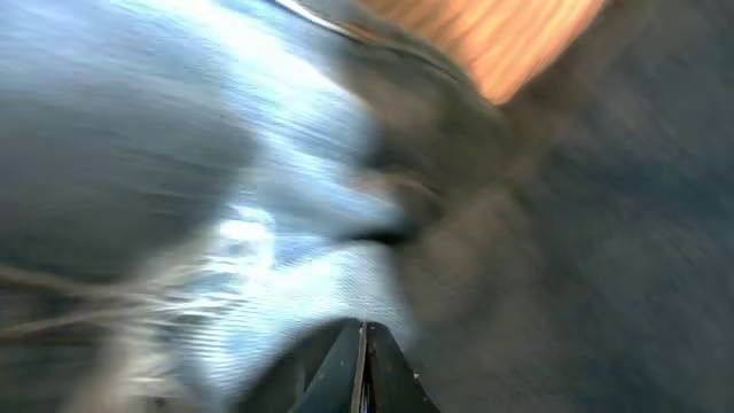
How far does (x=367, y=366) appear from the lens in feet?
0.247

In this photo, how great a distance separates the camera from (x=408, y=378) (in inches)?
2.54

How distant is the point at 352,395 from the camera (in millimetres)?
61

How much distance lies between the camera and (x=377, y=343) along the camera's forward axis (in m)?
0.078

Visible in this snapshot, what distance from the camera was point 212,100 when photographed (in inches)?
3.67

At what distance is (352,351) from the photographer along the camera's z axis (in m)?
0.074

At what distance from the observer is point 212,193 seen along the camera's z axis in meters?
0.095
